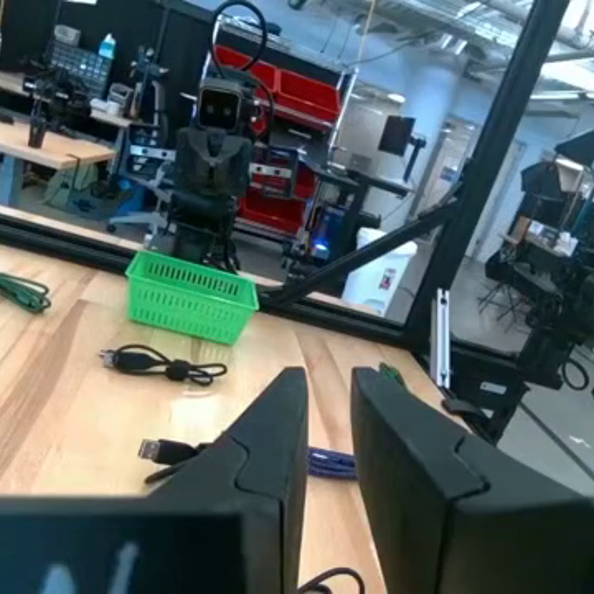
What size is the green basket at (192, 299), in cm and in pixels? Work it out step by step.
Physical span ≈ 13.5 cm
Edge pixels: (130, 283), (251, 314)
Span in the image = √((251 − 130)² + (314 − 283)²) = 125 px
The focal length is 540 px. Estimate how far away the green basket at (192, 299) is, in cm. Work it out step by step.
Distance = focal length × physical span ÷ span in the image = 540 × 13.5 ÷ 125 = 58.3 cm
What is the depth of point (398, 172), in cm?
411.4
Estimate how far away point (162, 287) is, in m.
0.572
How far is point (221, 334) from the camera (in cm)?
60.4
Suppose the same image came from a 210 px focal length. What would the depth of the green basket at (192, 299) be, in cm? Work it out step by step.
Distance = focal length × physical span ÷ span in the image = 210 × 13.5 ÷ 125 = 22.7 cm
